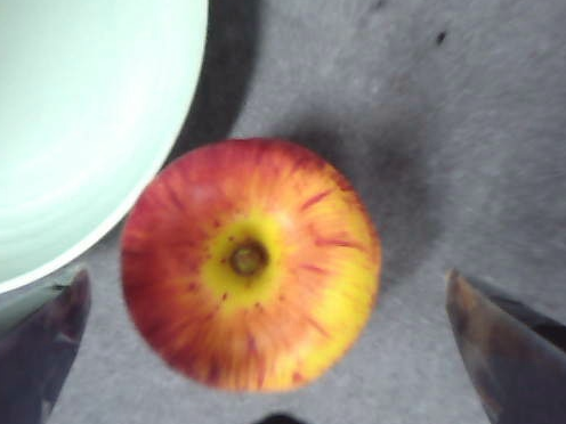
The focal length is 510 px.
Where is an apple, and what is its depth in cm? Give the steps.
Pixel: (253, 251)
Endpoints: (122, 264), (379, 264)
Apparent size = 379 - 122 = 257 px
Real size ≈ 6.4 cm
Distance from the camera = focal length · real size / apparent size = 510 · 6.4 / 257 = 12.7 cm
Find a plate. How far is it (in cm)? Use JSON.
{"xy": [53, 29], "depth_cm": 20.2}
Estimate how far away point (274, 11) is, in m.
0.189
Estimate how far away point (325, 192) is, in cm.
12.4
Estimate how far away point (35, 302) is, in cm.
10.8
